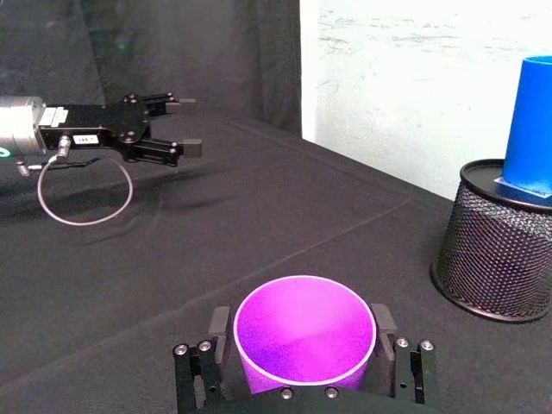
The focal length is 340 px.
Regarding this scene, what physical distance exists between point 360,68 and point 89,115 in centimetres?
67.4

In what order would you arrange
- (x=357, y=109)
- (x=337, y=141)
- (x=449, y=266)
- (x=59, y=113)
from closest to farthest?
(x=449, y=266), (x=59, y=113), (x=357, y=109), (x=337, y=141)

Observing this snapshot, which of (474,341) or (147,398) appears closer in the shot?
(147,398)

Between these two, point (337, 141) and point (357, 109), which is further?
point (337, 141)

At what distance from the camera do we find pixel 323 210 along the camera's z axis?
1.339 feet

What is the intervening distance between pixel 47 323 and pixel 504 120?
2.291 feet

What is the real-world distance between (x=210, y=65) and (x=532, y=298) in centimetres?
77.1

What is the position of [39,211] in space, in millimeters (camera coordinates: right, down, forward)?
(-292, 5, 416)

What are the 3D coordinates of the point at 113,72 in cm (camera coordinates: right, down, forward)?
(-34.3, -28.7, 71.4)

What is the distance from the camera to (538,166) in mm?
226

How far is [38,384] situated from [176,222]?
0.661 feet

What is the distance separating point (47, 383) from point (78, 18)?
67.4 cm

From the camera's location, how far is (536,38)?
20.07 inches

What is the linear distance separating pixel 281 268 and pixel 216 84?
0.645 m

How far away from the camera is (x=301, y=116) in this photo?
103.0 centimetres

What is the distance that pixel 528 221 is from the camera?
214 mm

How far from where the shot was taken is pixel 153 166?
538mm

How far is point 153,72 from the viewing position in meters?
0.762

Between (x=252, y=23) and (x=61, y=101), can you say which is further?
(x=252, y=23)

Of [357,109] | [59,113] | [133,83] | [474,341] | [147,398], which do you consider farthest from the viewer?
[357,109]

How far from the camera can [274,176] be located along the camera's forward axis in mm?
500

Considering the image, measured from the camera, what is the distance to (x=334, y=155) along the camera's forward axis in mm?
560

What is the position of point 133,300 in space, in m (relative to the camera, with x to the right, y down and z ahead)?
(-0.119, 0.078, 0.283)
